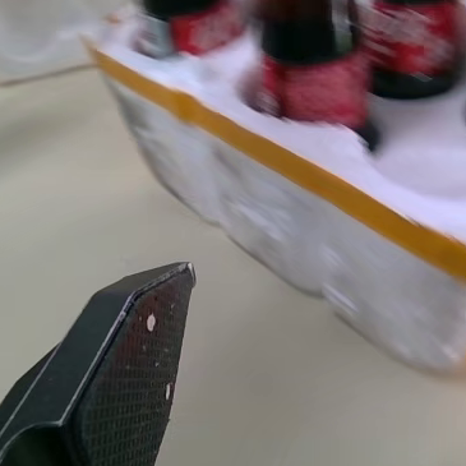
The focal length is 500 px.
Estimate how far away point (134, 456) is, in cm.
7.1
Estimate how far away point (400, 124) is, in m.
0.247
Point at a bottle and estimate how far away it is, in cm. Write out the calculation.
Position in the image: (189, 13)
Edges: (141, 3), (233, 3)
Size in pixels = 233 - 141 = 92 px
True size ≈ 4.5 cm
Distance = focal length · true size / size in pixels = 500 · 4.5 / 92 = 24.5 cm
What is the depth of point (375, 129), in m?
0.242
